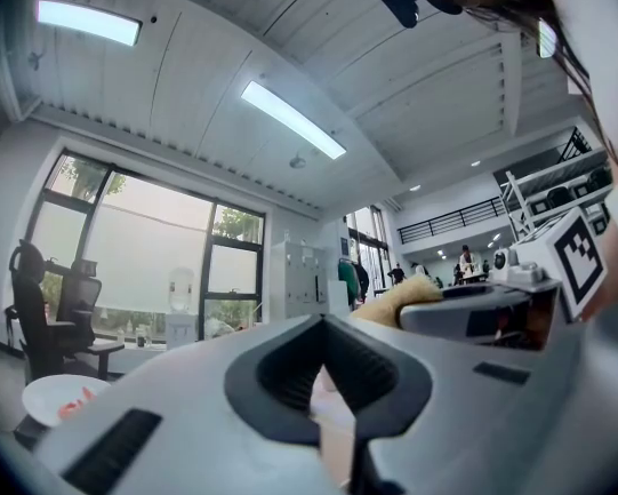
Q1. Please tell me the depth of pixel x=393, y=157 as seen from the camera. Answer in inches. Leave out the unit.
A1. 88.2

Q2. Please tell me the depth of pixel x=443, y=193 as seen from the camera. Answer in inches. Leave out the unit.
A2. 147.4

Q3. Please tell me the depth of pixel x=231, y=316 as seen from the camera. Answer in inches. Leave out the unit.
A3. 98.7

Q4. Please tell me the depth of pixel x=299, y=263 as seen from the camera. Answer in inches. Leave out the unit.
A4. 106.0

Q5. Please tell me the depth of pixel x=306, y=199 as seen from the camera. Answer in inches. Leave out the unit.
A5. 137.1

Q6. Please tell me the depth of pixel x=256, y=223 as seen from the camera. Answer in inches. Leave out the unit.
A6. 124.2

